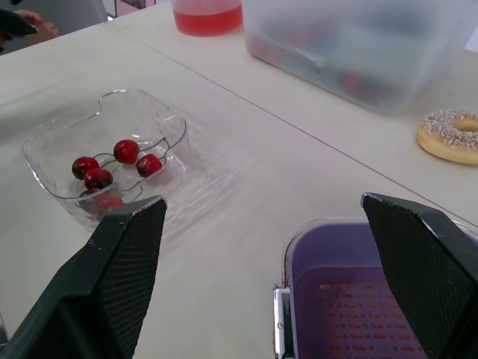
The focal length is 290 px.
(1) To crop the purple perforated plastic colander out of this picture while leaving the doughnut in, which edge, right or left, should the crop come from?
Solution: left
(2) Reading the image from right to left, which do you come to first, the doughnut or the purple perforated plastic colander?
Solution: the doughnut
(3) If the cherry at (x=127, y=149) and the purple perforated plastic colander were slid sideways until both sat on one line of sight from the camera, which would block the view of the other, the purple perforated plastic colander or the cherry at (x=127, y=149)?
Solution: the purple perforated plastic colander
